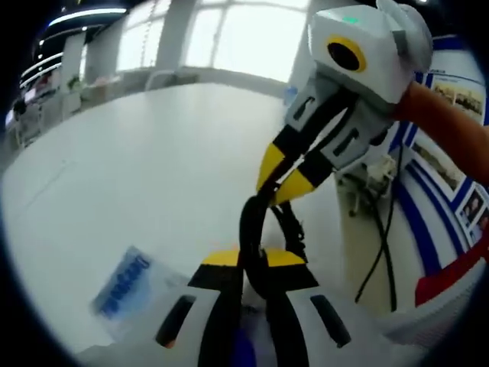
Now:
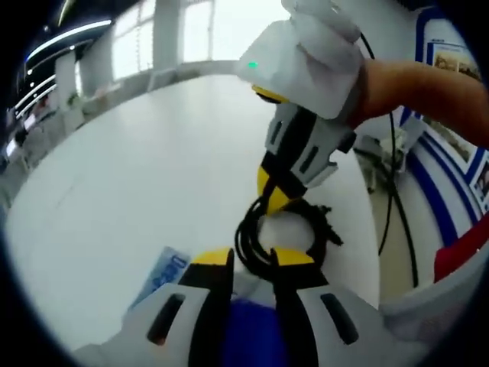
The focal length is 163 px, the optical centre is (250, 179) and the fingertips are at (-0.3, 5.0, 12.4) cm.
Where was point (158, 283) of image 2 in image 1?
[121, 279]
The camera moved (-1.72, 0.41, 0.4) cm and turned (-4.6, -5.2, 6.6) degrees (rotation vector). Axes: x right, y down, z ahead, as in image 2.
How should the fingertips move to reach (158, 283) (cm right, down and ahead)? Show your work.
Match in image 1: (121, 279)
Lens distortion: too large to triangulate
Estimated depth ≈ 10.4 cm
Right of the camera ≈ -8.2 cm
Down from the camera ≈ 9.2 cm
From the fingertips = (right, down, depth) − fingertips = (-8.2, 9.2, 10.4) − (-0.3, 5.0, 12.4) = (-7.9, 4.2, -2.0) cm
If I closed now, would that point be between the fingertips? no
